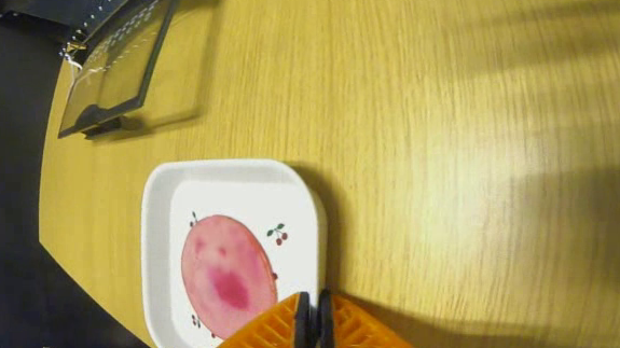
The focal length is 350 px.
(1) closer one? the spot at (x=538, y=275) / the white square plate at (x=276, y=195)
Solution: the spot at (x=538, y=275)
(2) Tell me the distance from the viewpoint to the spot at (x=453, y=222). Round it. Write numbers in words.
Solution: thirteen centimetres
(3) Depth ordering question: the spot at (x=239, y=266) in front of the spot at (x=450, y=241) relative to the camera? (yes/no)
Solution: no
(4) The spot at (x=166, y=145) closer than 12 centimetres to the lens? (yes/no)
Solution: no
